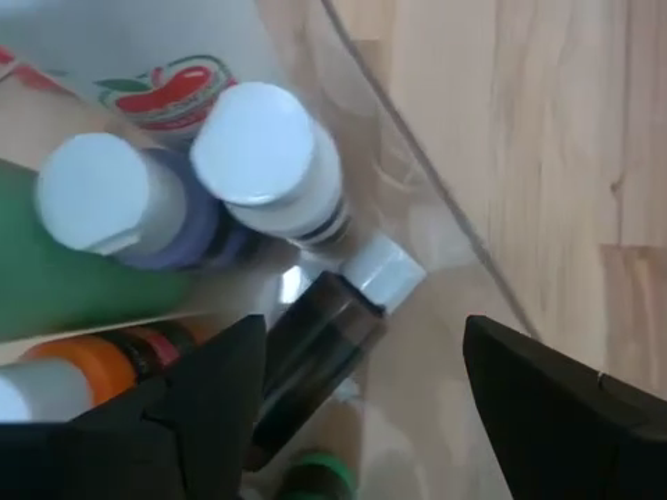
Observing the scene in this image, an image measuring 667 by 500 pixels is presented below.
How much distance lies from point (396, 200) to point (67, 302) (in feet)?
0.43

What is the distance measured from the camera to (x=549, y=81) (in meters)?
0.19

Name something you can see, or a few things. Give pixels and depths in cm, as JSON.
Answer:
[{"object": "dark bottle", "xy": [330, 322], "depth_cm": 15.5}]

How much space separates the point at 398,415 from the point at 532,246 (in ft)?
0.30

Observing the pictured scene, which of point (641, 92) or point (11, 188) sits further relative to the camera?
point (641, 92)

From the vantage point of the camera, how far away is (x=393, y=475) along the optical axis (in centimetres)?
18.8

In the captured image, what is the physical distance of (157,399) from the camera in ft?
0.21

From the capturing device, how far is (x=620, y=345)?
0.18m

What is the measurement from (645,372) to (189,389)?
0.19 m

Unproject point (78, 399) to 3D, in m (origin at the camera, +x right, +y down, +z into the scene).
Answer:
(-0.063, 0.037, 0.109)

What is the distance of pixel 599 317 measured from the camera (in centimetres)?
18.4

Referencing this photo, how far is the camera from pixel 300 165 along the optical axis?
9.4 centimetres

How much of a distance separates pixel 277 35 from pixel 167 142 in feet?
0.37

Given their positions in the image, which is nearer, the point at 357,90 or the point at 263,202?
the point at 263,202

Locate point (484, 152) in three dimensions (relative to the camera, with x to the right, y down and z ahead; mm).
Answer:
(65, -42, 193)

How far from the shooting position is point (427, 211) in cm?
19.4

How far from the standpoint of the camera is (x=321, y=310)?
15.6 cm
